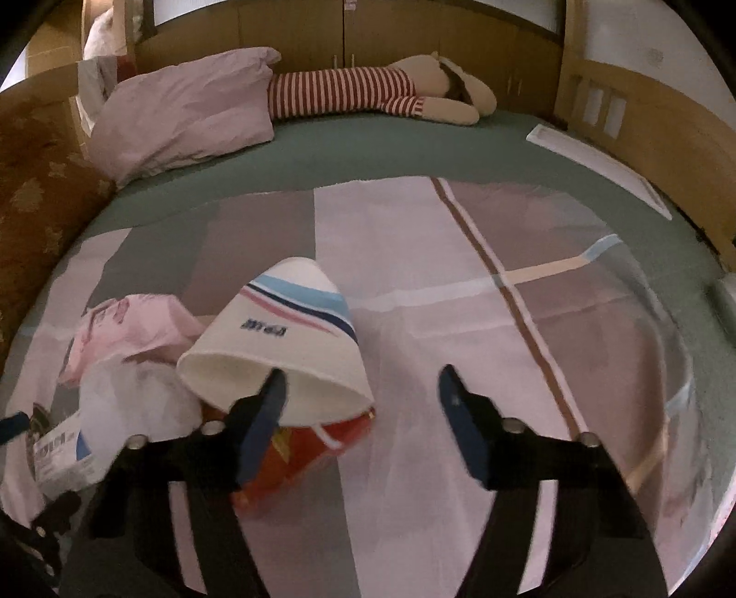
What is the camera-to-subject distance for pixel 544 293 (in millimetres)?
210

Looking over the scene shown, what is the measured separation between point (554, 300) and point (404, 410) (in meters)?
0.163

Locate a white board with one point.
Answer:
(598, 161)

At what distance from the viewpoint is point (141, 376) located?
9.4 cm

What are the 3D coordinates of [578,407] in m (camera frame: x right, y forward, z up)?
(0.146, 0.142, -0.074)

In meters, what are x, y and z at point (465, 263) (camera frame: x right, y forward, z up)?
(0.087, 0.234, 0.031)

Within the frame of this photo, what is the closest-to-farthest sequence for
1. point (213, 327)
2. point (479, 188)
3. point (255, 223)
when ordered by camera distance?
1. point (213, 327)
2. point (255, 223)
3. point (479, 188)

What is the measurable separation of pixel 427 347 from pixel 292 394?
3.76 inches

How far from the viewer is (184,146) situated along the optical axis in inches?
16.12

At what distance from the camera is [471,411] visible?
0.263 ft

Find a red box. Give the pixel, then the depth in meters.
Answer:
(294, 460), 0.113 meters

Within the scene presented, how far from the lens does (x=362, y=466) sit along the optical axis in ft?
0.431

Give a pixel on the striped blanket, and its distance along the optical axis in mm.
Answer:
[414,528], 107 mm

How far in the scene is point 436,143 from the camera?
1.536ft

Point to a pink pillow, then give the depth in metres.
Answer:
[183,110], 0.407 metres

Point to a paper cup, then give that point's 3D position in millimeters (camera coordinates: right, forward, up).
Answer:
[285,331], at (-34, 118, -14)

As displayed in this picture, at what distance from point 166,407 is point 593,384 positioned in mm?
260

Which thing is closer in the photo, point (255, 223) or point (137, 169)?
point (255, 223)

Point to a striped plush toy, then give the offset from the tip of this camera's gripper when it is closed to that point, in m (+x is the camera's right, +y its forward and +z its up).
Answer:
[368, 90], offset (0.008, 0.466, 0.584)

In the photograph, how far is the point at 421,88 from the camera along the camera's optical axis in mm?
600

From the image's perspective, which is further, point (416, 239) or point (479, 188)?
point (479, 188)

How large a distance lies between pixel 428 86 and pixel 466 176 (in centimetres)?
46.8

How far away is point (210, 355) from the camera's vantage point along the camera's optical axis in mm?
97
